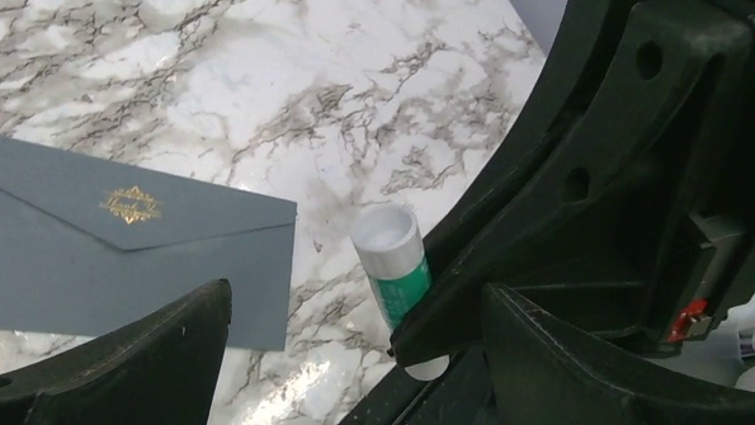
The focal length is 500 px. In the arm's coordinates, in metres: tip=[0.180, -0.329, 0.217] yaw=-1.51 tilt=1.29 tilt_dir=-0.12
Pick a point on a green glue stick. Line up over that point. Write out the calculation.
Green glue stick: at (387, 237)
Where the gripper would land: (200, 361)
Gap right in the picture ≈ 0.002 m
Gap up in the picture ≈ 0.013 m
Picture right, in the arm's axes = (cos(yaw), sin(yaw)) = (cos(-1.51), sin(-1.51)) = (0.061, -0.998)
Picture up, in the arm's axes = (-sin(yaw), cos(yaw)) = (0.998, 0.061)
Move = gap right × picture right + gap up × picture up = 0.002 × (0.061, -0.998) + 0.013 × (0.998, 0.061) = (0.013, -0.001) m
New position = tip + move = (0.180, -0.329) + (0.013, -0.001) = (0.193, -0.330) m
Distance to move = √(0.013² + (-0.001)²) = 0.013 m
Lined up to begin with (within 0.02 m)? 0.013 < 0.02, so yes
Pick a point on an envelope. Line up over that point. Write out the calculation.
Envelope: at (83, 244)
Where the gripper would land: (200, 361)
Gap right in the picture ≈ -0.076 m
Gap up in the picture ≈ 0.063 m
Picture right, in the arm's axes = (cos(yaw), sin(yaw)) = (cos(-1.51), sin(-1.51)) = (0.061, -0.998)
Picture up, in the arm's axes = (-sin(yaw), cos(yaw)) = (0.998, 0.061)
Move = gap right × picture right + gap up × picture up = -0.076 × (0.061, -0.998) + 0.063 × (0.998, 0.061) = (0.058, 0.080) m
New position = tip + move = (0.180, -0.329) + (0.058, 0.080) = (0.238, -0.249) m
Distance to move = √(0.058² + 0.080²) = 0.099 m
Lined up to begin with (within 0.02 m)? 0.099 ≥ 0.02, so no
